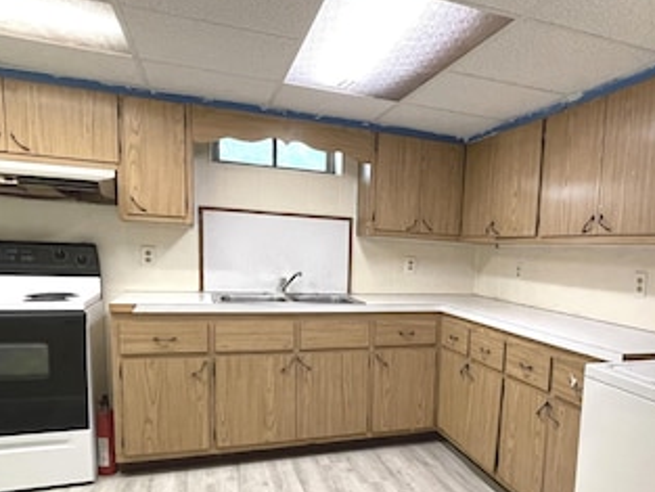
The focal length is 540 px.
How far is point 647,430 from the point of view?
1322mm

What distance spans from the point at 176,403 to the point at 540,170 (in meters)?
2.38

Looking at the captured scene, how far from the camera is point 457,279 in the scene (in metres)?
4.15

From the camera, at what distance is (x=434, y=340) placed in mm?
3402

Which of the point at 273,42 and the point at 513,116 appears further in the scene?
the point at 513,116

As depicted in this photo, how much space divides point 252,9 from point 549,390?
190 centimetres

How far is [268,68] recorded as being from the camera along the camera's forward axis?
284cm

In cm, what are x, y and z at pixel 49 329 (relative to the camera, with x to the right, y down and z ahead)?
(-130, 45, 298)

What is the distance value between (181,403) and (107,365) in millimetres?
689

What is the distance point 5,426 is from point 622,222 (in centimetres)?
307

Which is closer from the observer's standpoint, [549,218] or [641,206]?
[641,206]

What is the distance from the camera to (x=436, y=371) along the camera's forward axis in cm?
340

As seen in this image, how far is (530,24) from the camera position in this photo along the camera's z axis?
200 centimetres

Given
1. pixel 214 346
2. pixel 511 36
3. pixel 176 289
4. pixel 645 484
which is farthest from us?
pixel 176 289

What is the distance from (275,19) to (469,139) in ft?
6.39

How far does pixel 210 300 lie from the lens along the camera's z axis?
3.49m

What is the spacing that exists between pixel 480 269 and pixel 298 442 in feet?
6.33

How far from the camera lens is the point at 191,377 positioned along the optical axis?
10.2 feet

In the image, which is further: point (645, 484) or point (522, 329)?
point (522, 329)

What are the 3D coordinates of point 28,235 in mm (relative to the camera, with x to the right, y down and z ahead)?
(-1608, -3, 3567)

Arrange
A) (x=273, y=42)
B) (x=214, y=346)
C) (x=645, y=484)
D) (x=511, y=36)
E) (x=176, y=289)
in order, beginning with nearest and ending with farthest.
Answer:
(x=645, y=484) → (x=511, y=36) → (x=273, y=42) → (x=214, y=346) → (x=176, y=289)

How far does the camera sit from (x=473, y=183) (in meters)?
3.73

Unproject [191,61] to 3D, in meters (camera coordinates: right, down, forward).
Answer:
(-0.57, -0.81, 2.88)
